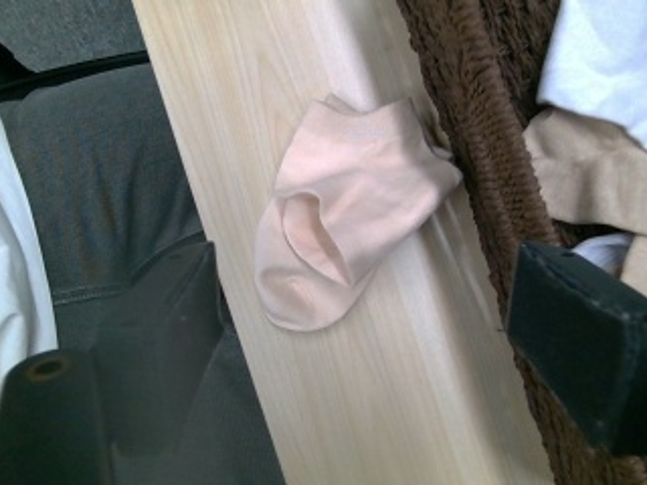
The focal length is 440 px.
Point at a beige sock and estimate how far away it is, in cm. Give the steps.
Location: (364, 182)
Opposite edges: (259, 290), (413, 111)
Size in pixels = sqrt((413 - 259)^2 + (290 - 111)^2) = 236 px
Real size ≈ 14.5 cm
Distance = focal length * real size / size in pixels = 440 * 14.5 / 236 = 27.0 cm
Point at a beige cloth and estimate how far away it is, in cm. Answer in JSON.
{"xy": [609, 186], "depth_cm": 24.0}
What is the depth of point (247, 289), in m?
0.286
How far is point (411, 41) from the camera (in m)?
0.273
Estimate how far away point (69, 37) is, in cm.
100.7
